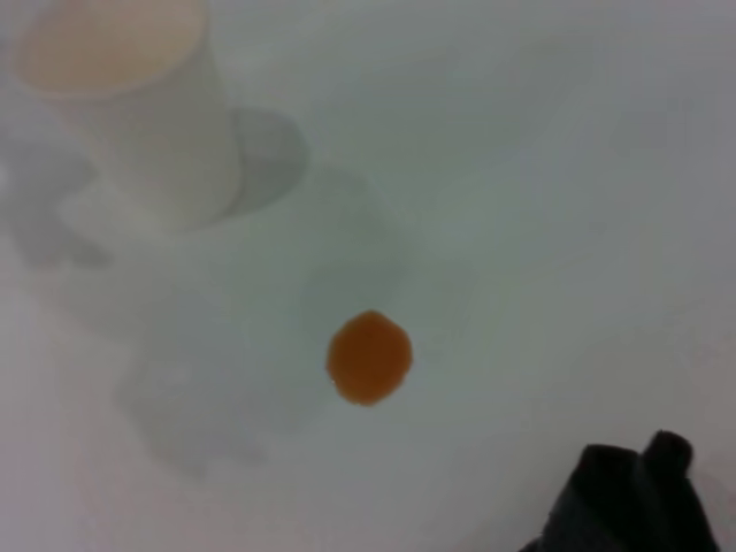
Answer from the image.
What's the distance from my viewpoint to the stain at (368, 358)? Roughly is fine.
About 262 mm from the camera.
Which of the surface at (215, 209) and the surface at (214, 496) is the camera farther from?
The surface at (215, 209), by depth.
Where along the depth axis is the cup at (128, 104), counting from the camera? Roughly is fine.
About 246 mm from the camera.
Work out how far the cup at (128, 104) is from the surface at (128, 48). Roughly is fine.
Roughly 56 mm in a straight line.
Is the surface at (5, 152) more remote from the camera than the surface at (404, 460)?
Yes
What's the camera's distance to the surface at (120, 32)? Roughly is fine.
287 mm or so.
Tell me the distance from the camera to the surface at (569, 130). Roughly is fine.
315 mm, roughly.
